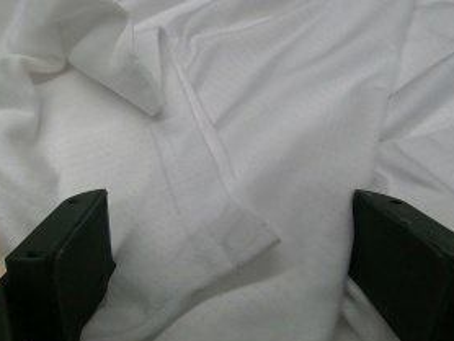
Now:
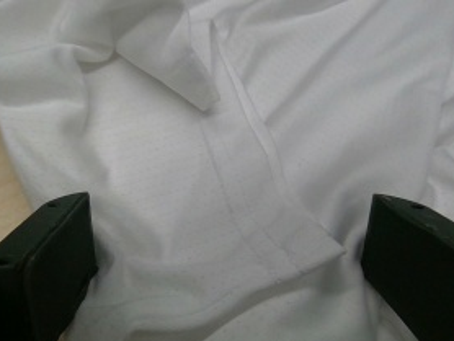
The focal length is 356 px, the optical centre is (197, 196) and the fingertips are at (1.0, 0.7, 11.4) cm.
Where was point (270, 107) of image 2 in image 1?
[220, 109]
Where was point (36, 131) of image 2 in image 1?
out of view
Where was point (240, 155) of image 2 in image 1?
[188, 157]
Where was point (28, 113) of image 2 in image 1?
out of view
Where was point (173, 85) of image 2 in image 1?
[122, 92]
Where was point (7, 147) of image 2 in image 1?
out of view
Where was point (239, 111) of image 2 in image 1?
[188, 114]
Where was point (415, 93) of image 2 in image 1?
[363, 90]
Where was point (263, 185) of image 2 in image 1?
[210, 184]
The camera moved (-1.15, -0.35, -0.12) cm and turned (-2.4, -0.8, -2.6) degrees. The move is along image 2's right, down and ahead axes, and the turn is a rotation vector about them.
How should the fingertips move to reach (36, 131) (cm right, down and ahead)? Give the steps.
In image 1: out of view, so can't triangulate
Estimated depth ≈ 10.9 cm
Right of the camera = (x - centre x) * depth / focal length = (36 - 197) * 10.9 / 356 = -4.9 cm
Down from the camera = (y - centre y) * depth / focal length = (131 - 196) * 10.9 / 356 = -2.0 cm
Offset = (right, down, depth) - fingertips = (-4.9, -2.0, 10.9) - (1.0, 0.7, 11.4) = (-5.9, -2.7, -0.5) cm
Between the fingers? no
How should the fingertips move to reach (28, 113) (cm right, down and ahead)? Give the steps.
In image 1: out of view, so can't triangulate
Estimated depth ≈ 11.2 cm
Right of the camera = (x - centre x) * depth / focal length = (28 - 197) * 11.2 / 356 = -5.3 cm
Down from the camera = (y - centre y) * depth / focal length = (113 - 196) * 11.2 / 356 = -2.6 cm
Offset = (right, down, depth) - fingertips = (-5.3, -2.6, 11.2) - (1.0, 0.7, 11.4) = (-6.3, -3.3, -0.2) cm
Between the fingers? no
